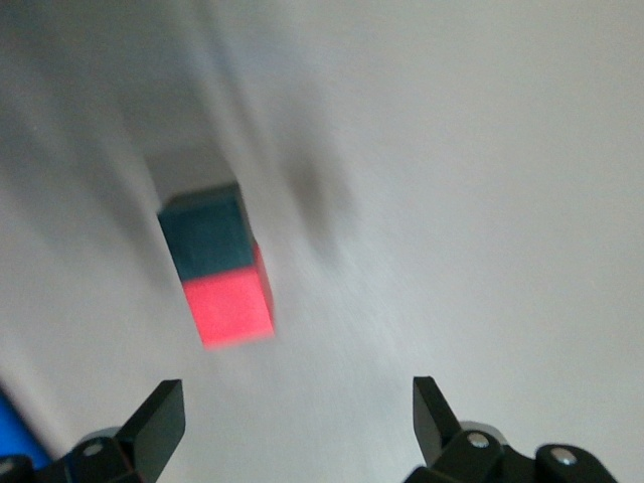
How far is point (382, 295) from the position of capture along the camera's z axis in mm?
236

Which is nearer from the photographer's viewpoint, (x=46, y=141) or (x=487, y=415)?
(x=46, y=141)

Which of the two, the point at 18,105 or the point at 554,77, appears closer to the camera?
the point at 18,105

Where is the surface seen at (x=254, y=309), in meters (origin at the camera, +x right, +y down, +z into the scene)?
(-0.033, 0.031, 0.183)

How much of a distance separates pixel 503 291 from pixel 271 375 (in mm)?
157

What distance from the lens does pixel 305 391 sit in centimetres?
25.0

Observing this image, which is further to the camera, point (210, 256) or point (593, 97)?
point (593, 97)

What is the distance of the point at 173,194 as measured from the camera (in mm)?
197

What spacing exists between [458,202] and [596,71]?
102mm

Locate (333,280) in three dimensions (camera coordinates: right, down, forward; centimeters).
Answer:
(0.5, 2.2, 22.7)

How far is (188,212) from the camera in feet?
0.544

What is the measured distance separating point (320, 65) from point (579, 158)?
0.161 m

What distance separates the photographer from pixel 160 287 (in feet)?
0.697

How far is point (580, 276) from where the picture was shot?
25.5cm

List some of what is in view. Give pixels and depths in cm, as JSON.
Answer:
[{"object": "red cube", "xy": [229, 307], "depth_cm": 18.1}, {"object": "black cube", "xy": [208, 234], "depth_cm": 17.0}]

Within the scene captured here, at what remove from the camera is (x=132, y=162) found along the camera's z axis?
0.620 ft

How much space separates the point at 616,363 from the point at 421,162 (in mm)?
223

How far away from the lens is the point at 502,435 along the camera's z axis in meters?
0.289
